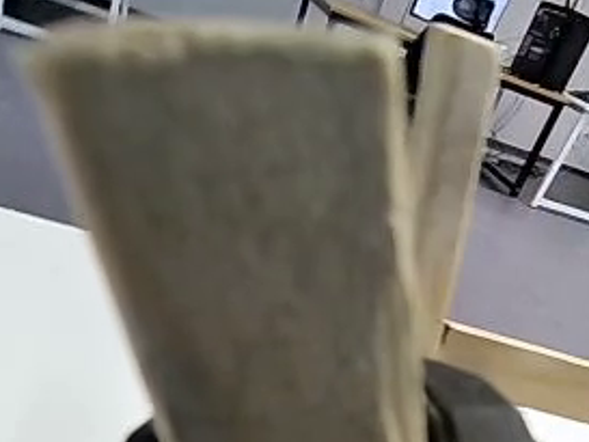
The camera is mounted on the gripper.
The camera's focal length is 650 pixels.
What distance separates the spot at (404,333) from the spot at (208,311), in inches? Around 0.7 in
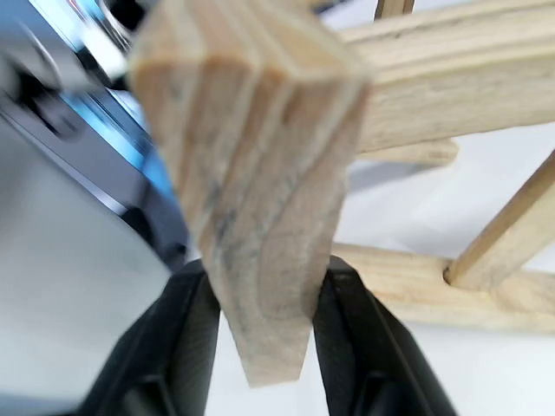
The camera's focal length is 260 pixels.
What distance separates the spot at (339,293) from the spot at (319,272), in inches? Around 0.3 in
